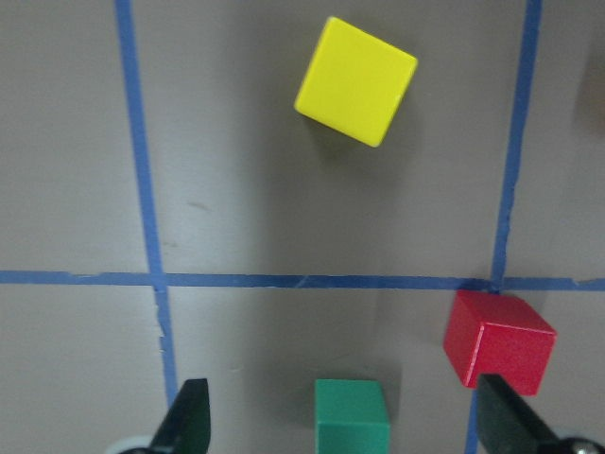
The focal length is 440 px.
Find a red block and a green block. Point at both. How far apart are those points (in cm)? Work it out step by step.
Red block: pixel (496, 335), depth: about 27.2 cm
Green block: pixel (352, 420), depth: about 29.5 cm
Difference across the image: about 10.8 cm
Depth difference = 29.5 - 27.2 = 2.3 cm
Straight-line distance = sqrt(difference across the image^2 + depth difference^2) = sqrt(10.8^2 + 2.3^2) = 11.0 cm
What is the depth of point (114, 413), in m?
0.351
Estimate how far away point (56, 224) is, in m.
0.305
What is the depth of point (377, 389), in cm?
32.8
